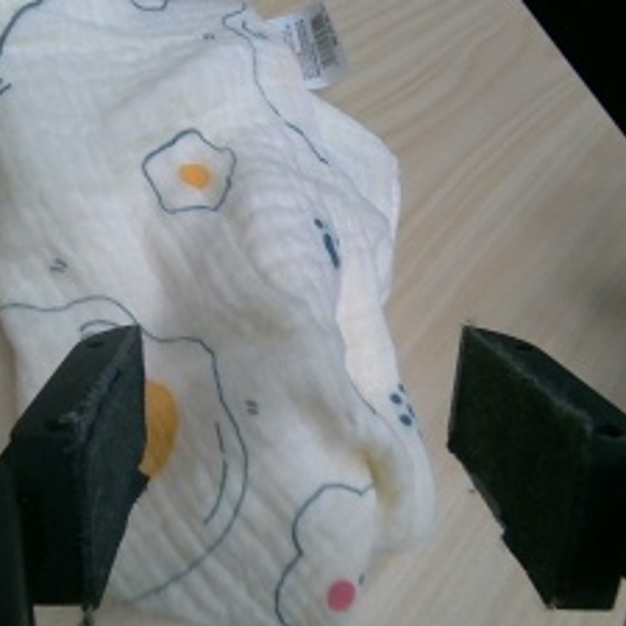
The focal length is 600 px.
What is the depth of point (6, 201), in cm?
16.0
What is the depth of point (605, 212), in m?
0.320
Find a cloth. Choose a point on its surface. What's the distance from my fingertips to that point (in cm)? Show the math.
Where the fingertips would meet: at (302, 368), depth ≈ 11.2 cm
Cloth: at (193, 215), depth ≈ 16.4 cm
Forward = object depth − fingertip depth = 16.4 − 11.2 = 5.2 cm
Right of the fingertips ≈ -2.5 cm
Down from the fingertips ≈ -3.8 cm
Straight-line distance = √(forward² + right² + down²) = √(5.2² + (-2.5)² + (-3.8)²) = 6.9 cm
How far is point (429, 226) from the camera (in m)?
0.253
